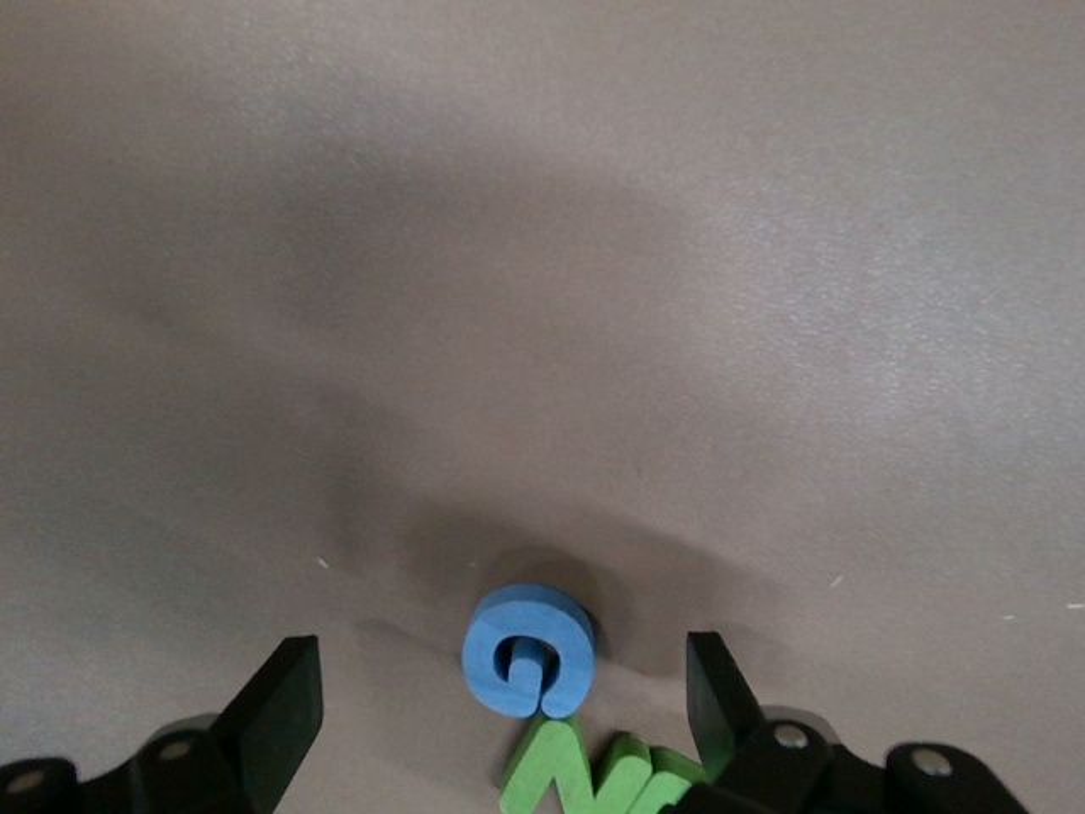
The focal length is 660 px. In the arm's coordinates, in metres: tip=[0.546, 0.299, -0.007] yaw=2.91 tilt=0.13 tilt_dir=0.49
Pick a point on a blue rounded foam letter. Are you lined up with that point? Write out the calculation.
Blue rounded foam letter: at (529, 645)
Going straight down, the gripper lands at: (503, 648)
Error right in the image ≈ 0.007 m
Error up in the image ≈ 0.005 m
Image right, in the arm's axes = (cos(yaw), sin(yaw)) = (cos(2.91), sin(2.91)) = (-0.973, 0.230)
Image up, in the arm's axes = (-sin(yaw), cos(yaw)) = (-0.230, -0.973)
Move = error right · image right + error up · image up = 0.007 · (-0.973, 0.230) + 0.005 · (-0.230, -0.973) = (-0.008, -0.003) m
Target = tip + move = (0.546, 0.299) + (-0.008, -0.003) = (0.538, 0.296) m
Length of the move = √((-0.008)² + (-0.003)²) = 0.009 m
Lined up (within 0.02 m)? 0.009 < 0.02, so yes
